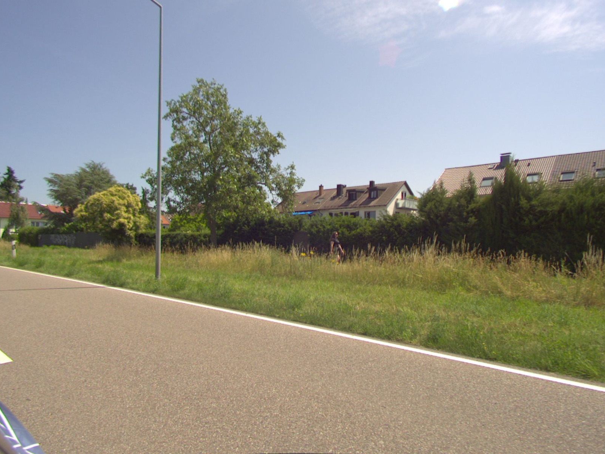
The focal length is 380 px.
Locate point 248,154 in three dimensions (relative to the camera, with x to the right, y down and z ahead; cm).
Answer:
(-348, -453, 2413)

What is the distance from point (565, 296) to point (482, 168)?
141 feet

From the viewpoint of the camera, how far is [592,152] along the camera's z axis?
39487mm

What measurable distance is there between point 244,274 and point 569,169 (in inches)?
1554

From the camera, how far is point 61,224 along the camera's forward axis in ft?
164

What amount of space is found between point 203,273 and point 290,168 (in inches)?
493

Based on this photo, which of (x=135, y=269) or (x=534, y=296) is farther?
(x=135, y=269)

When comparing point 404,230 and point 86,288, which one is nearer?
point 86,288

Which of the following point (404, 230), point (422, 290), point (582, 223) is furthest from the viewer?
point (404, 230)

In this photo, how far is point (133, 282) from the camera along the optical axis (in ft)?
36.1

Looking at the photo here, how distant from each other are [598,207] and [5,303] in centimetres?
1761

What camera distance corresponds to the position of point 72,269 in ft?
53.1

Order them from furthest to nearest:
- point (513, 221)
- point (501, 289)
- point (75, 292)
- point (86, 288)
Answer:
point (513, 221)
point (86, 288)
point (75, 292)
point (501, 289)

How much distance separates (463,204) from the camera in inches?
634

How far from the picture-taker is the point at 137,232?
107 ft

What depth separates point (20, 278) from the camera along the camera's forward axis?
43.6ft

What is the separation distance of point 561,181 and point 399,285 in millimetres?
9412

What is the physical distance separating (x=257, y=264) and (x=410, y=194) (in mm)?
47320

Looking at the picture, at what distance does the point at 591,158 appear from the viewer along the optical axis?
1524 inches

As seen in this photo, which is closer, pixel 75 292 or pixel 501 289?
pixel 501 289

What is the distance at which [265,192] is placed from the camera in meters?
26.0

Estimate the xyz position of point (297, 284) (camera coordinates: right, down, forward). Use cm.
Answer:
(-16, 161, 1095)

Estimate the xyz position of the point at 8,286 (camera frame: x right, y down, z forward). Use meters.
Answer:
(-8.75, 1.71, 11.17)
